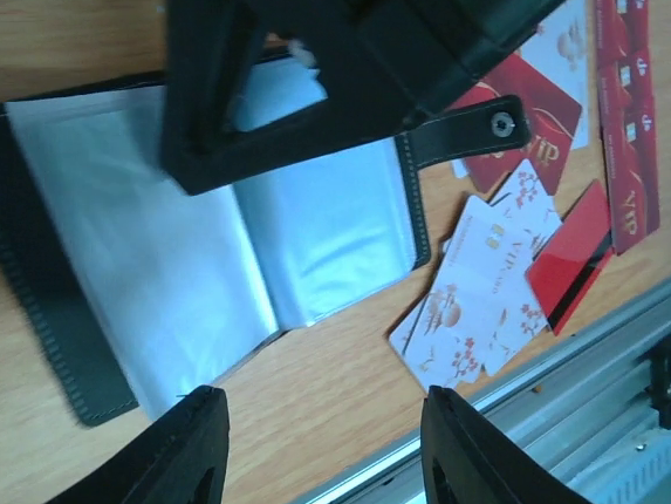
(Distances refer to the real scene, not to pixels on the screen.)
The straight-line distance between the spot at pixel column 598, row 122 and the spot at pixel column 665, row 149 is 7.9 cm.
The camera is separated from the spot at pixel column 4, row 134 by 12.7 cm.
The straight-line distance between the spot at pixel column 251, row 111 and the spot at pixel column 365, row 389 is 13.4 cm.
Depth-wise, of the spot at pixel column 251, row 111 and the spot at pixel column 365, row 389, the nearer is the spot at pixel column 251, row 111.
The picture puts the spot at pixel column 665, row 149 at a depth of 31.3 cm.
Measured from the camera, the spot at pixel column 598, row 122 is 27.3 cm away.
Of the two, the spot at pixel column 324, row 167 and the spot at pixel column 507, row 468, the farther is the spot at pixel column 324, row 167.
